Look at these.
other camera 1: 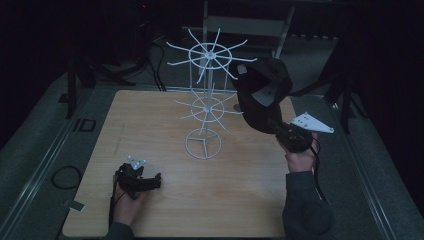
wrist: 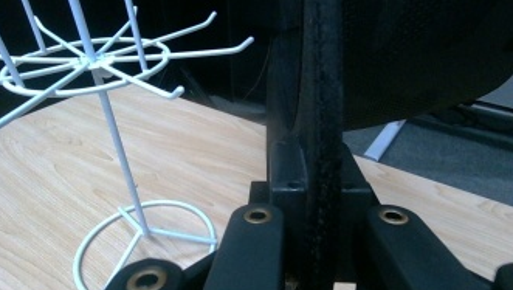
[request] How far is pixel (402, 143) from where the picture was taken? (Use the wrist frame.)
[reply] about 61.4 in
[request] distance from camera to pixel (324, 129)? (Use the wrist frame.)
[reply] about 2.6 in
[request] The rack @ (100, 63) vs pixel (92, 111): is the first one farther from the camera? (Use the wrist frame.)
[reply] no
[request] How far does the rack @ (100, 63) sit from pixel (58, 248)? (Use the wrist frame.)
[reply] about 9.1 in
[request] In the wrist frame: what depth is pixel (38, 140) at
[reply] about 20.8 in
